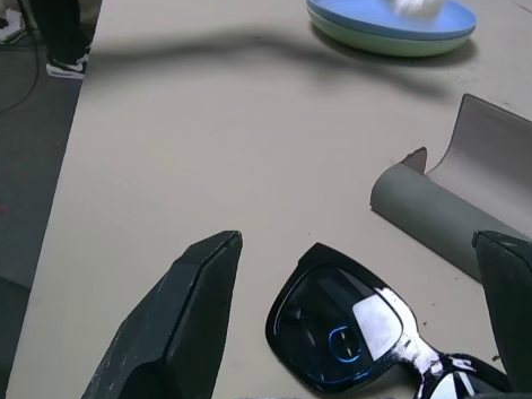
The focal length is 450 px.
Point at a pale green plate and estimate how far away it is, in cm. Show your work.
Location: (392, 43)
Edge pixels: (315, 27), (455, 48)
Span in the image = sqrt((455 - 315)^2 + (48 - 27)^2) = 142 px
Actual span ≈ 14.9 cm
Distance from the camera = focal length * actual span / span in the image = 450 * 14.9 / 142 = 47.2 cm
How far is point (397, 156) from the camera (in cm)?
31.1
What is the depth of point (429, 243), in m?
0.238
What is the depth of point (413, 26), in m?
0.516
